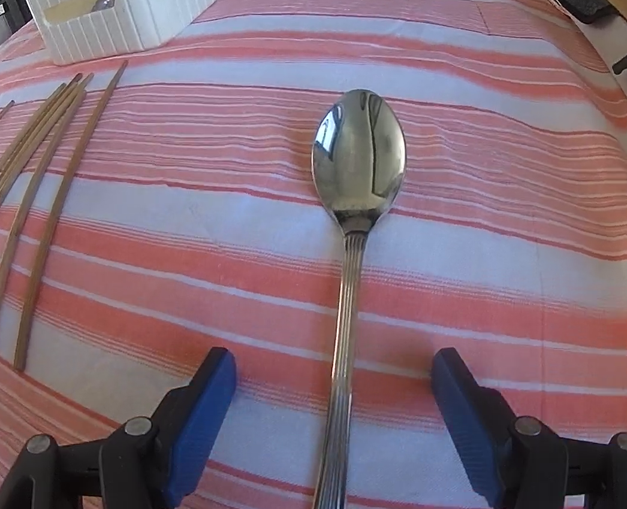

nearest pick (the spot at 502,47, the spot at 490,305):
the spot at 490,305
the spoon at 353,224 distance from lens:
14 cm
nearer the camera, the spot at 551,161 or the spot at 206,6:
the spot at 551,161
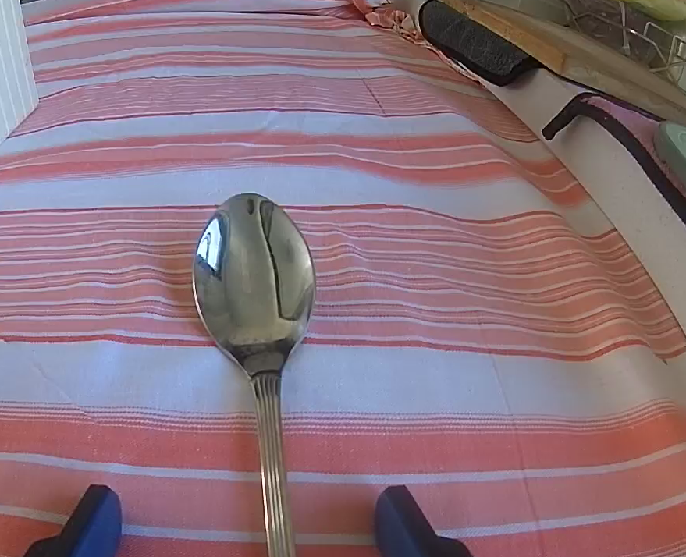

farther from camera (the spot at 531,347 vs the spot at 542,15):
the spot at 542,15
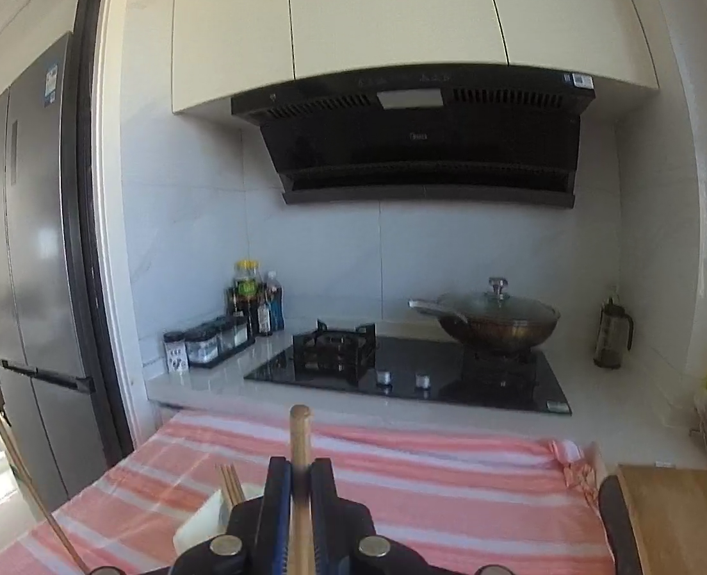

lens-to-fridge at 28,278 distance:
92 cm
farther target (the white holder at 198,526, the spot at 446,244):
the spot at 446,244
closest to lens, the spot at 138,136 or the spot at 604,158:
the spot at 138,136
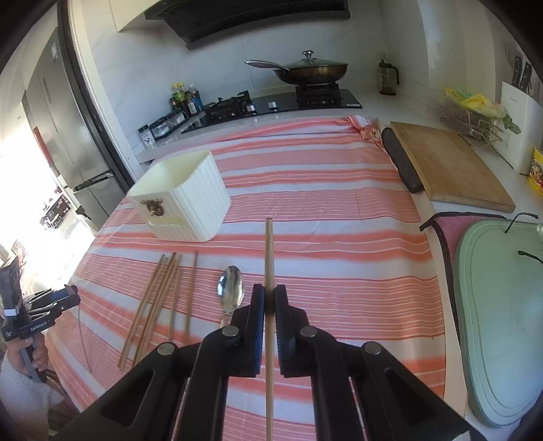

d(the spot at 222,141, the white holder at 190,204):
45 cm
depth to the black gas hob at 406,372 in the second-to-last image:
93 cm
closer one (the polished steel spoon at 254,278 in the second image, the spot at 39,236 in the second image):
the polished steel spoon at 254,278 in the second image
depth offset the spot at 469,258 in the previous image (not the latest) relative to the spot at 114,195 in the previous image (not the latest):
40 cm
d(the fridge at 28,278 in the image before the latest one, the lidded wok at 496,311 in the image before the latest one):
132 cm
